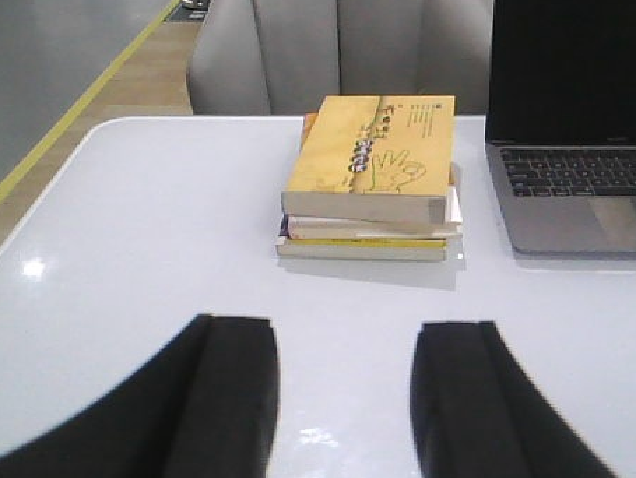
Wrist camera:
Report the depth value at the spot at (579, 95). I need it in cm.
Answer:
~74.3 cm
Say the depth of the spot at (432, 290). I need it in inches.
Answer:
~22.9 in
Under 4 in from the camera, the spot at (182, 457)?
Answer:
yep
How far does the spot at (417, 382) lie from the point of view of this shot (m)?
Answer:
~0.105 m
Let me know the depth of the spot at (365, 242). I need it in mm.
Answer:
~614 mm
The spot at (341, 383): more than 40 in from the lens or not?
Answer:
nope
